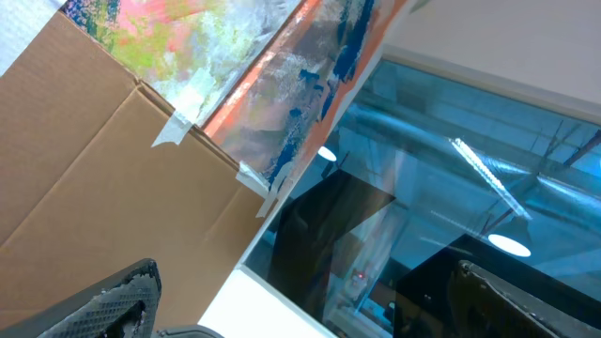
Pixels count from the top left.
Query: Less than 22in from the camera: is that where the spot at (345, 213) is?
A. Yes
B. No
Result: B
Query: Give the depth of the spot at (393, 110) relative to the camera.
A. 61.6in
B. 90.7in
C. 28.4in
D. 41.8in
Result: D
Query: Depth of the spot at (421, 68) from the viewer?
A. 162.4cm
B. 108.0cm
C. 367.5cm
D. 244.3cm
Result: B
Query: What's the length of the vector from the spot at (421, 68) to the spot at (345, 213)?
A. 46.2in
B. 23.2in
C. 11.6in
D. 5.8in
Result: B
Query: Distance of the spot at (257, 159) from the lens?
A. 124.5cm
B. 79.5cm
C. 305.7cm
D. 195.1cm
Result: B
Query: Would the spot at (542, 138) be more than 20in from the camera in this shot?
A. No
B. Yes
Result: B
